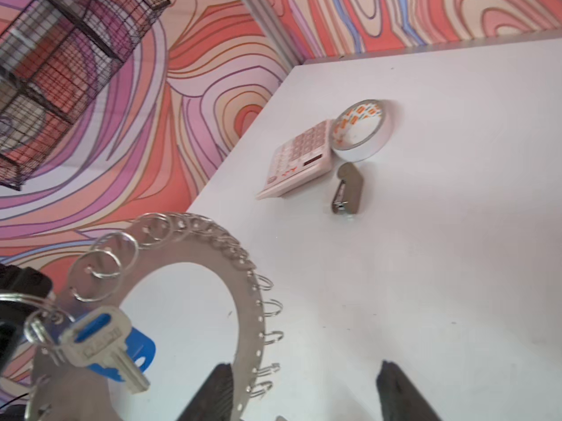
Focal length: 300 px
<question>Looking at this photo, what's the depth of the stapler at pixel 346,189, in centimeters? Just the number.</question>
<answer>37</answer>
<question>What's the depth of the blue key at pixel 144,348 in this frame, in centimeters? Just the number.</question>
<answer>15</answer>
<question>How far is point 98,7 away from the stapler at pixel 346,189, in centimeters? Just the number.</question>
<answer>52</answer>
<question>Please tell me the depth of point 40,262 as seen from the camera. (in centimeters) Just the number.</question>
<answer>63</answer>
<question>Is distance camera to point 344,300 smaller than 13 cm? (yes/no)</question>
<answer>no</answer>
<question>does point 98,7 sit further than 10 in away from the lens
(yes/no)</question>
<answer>yes</answer>
